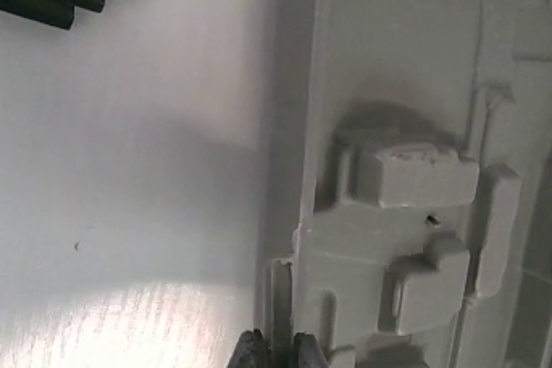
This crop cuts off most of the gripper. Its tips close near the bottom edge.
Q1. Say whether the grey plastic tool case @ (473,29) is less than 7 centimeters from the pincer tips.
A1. No.

